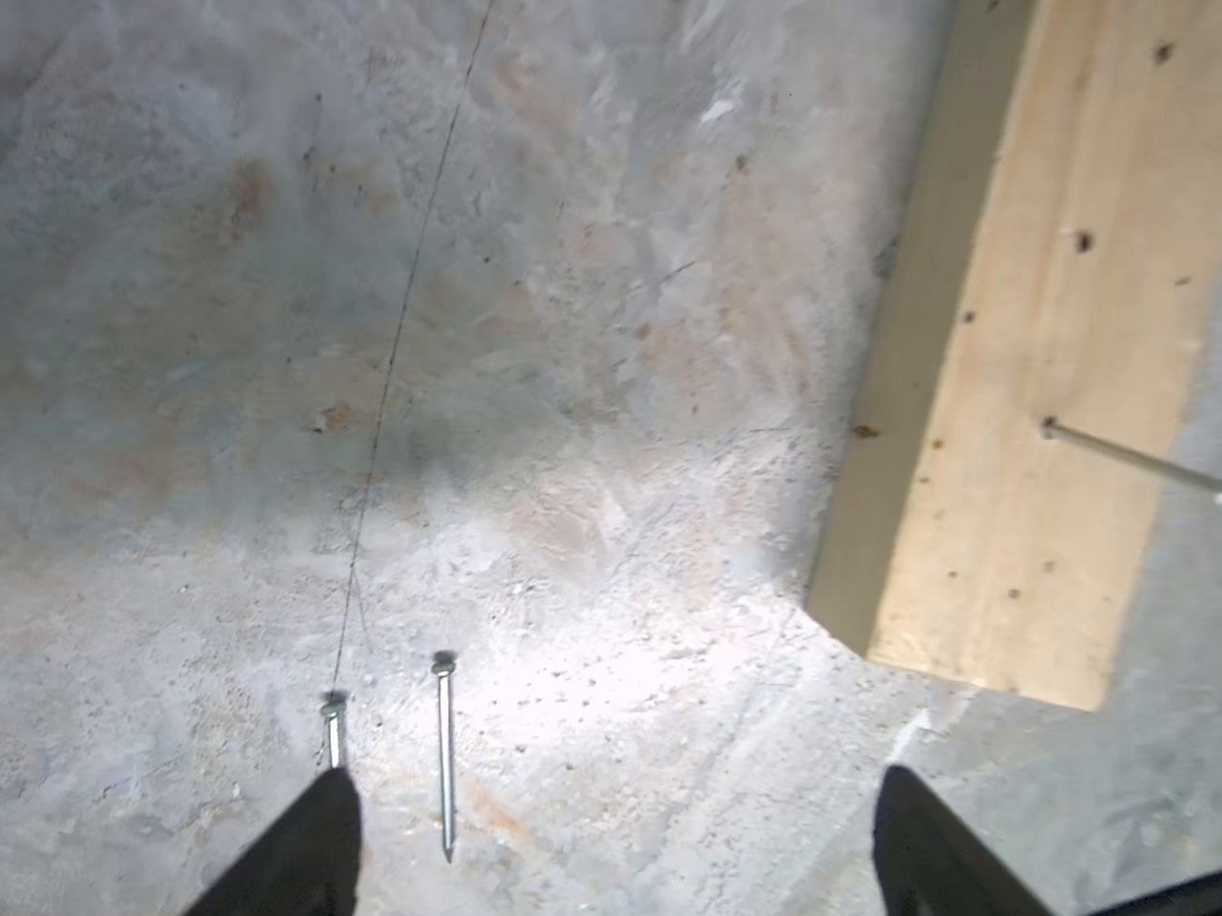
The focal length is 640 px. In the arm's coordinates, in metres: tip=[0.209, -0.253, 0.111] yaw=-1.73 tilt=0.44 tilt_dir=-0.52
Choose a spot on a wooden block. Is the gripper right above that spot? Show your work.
Wooden block: pixel (1105, 86)
Going straight down, the gripper lands at: (560, 581)
Gap right in the image: about 0.146 m
Gap up in the image: about 0.131 m
Image right, in the arm's axes = (cos(yaw), sin(yaw)) = (cos(-1.73), sin(-1.73)) = (-0.159, -0.987)
Image up, in the arm's axes = (-sin(yaw), cos(yaw)) = (0.987, -0.159)
Move = gap right * image right + gap up * image up = 0.146 * (-0.159, -0.987) + 0.131 * (0.987, -0.159) = (0.106, -0.165) m
Goal = tip + move = (0.209, -0.253) + (0.106, -0.165) = (0.315, -0.418) m
Length of the move = sqrt(0.106^2 + (-0.165)^2) = 0.196 m
Lined up (within 0.02 m)? 0.196 >= 0.02, so no
